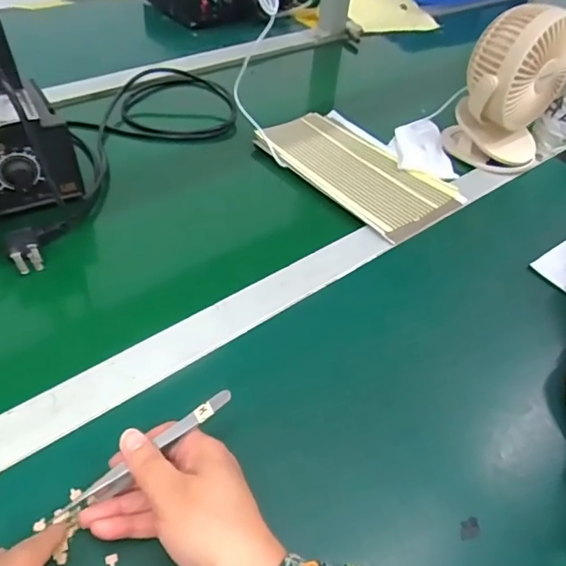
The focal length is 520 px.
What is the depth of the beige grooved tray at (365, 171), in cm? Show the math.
Edge pixels: (265, 128), (435, 220)
Actual size across the view ≈ 23.2 cm
Apparent size = sqrt((435 - 265)^2 + (220 - 128)^2) = 193 px
Distance from the camera = focal length * actual size / apparent size = 520 * 23.2 / 193 = 62.5 cm
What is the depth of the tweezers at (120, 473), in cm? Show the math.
Edge pixels: (52, 523), (231, 393)
Actual size across the view ≈ 14.0 cm
Apparent size = sqrt((231 - 52)^2 + (523 - 393)^2) = 221 px
Distance from the camera = focal length * actual size / apparent size = 520 * 14.0 / 221 = 32.9 cm
